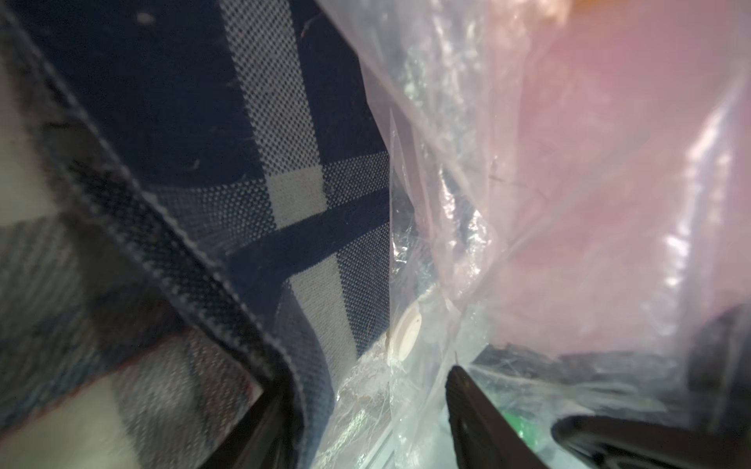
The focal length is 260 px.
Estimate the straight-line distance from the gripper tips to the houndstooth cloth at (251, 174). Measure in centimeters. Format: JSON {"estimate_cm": 8.6}
